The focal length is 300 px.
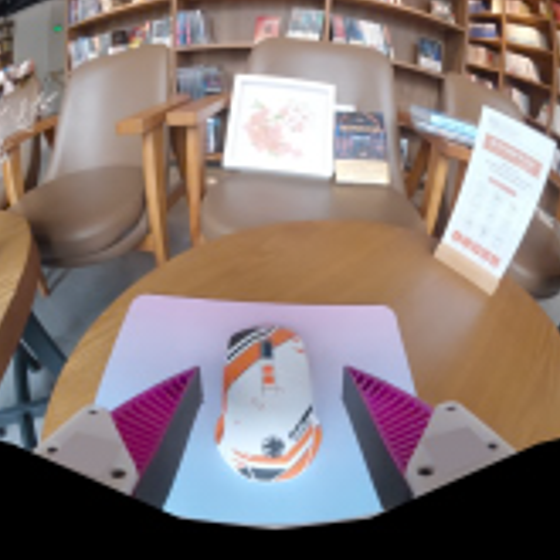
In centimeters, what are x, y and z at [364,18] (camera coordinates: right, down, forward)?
(54.0, -159.1, 121.9)

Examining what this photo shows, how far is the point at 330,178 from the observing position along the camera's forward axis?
2.462ft

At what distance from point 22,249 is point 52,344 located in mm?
214

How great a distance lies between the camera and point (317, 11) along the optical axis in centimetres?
108.5

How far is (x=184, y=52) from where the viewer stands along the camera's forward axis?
1.391 meters

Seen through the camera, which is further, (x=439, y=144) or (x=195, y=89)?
(x=195, y=89)

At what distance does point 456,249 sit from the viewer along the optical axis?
1.149ft

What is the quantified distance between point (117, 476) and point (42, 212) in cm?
79.0

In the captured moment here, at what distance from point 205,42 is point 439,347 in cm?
182.9

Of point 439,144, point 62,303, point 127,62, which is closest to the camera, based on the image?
point 439,144

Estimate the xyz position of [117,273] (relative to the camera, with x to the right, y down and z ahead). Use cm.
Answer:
(-61.6, -1.7, 100.7)

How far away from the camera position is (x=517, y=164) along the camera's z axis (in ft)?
0.761

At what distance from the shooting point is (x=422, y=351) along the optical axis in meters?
0.256

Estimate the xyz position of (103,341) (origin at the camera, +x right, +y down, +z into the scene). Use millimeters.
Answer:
(-162, 59, 236)

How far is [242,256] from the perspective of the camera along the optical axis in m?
0.343

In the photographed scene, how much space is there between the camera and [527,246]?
598 millimetres

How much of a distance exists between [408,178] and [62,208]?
1120 mm

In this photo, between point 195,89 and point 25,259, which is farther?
point 195,89

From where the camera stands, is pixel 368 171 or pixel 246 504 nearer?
pixel 246 504

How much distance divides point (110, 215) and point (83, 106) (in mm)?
545

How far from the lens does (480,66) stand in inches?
75.19

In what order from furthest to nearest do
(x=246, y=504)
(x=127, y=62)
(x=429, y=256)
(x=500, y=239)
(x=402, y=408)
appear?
(x=127, y=62)
(x=429, y=256)
(x=500, y=239)
(x=246, y=504)
(x=402, y=408)

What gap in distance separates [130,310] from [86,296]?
2.760 ft
